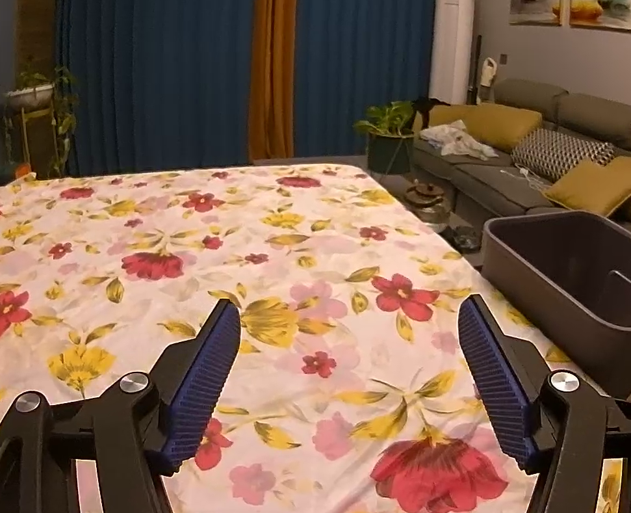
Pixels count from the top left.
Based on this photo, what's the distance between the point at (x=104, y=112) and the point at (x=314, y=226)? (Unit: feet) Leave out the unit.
9.6

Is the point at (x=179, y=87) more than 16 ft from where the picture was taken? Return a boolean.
false

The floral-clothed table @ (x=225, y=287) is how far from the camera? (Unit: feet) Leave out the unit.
1.4

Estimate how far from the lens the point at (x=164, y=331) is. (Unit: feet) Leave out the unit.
1.1

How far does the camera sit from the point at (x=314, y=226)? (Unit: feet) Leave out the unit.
1.8

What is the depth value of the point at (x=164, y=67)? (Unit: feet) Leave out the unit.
8.8

